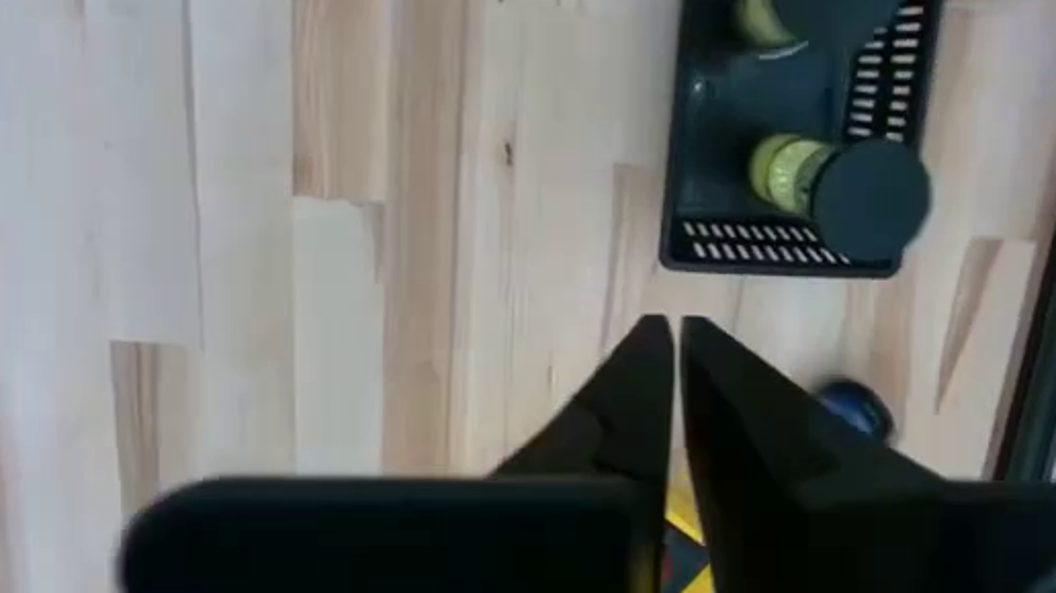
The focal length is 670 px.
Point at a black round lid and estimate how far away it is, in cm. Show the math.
Position in the image: (872, 185)
Edges: (843, 255), (899, 143)
Apparent size = √((899 − 843)² + (255 − 143)²) = 125 px
Real size ≈ 4.5 cm
Depth = focal length × real size ÷ apparent size = 670 × 4.5 ÷ 125 = 24.1 cm
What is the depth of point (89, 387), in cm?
32.8
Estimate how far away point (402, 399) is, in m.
0.348
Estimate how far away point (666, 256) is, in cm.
29.0
